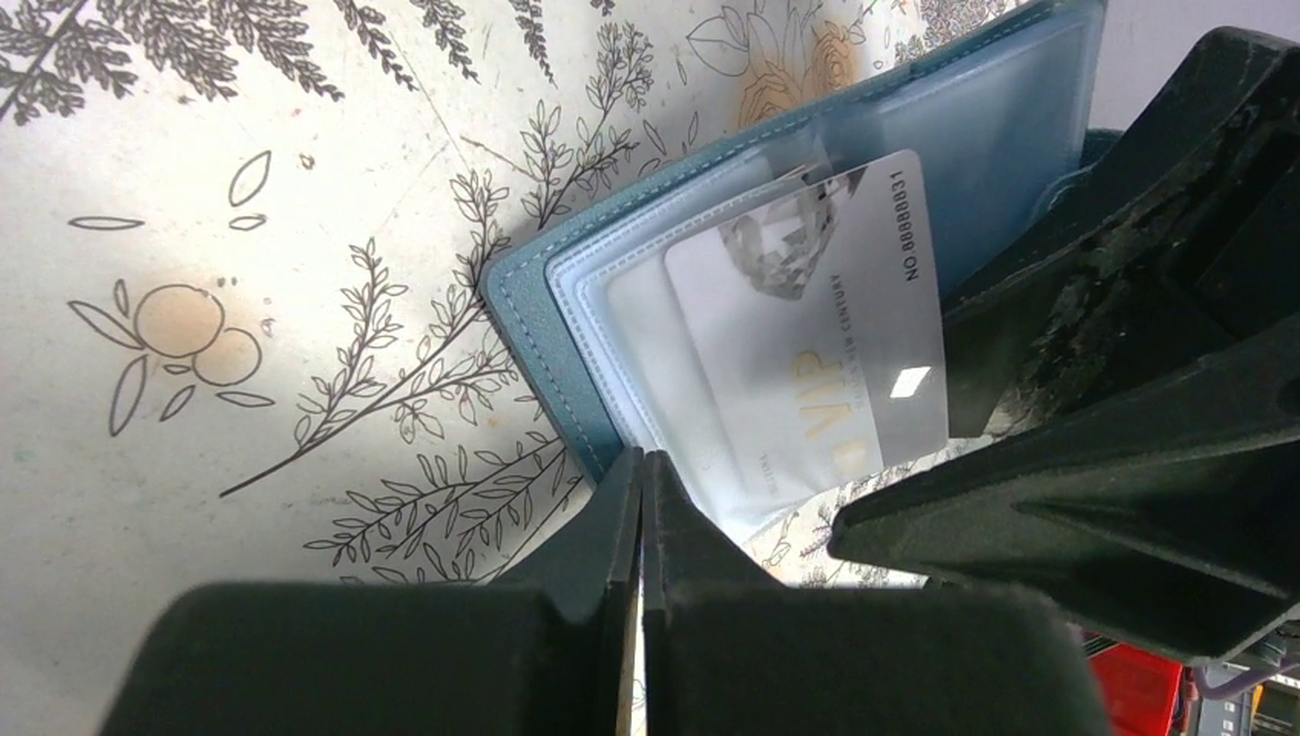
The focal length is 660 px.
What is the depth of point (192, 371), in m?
0.09
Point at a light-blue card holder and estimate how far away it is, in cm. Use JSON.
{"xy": [981, 106], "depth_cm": 14.0}
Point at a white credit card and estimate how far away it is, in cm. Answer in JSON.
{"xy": [805, 287], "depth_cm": 13.8}
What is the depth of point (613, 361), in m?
0.14
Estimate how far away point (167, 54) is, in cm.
8.4
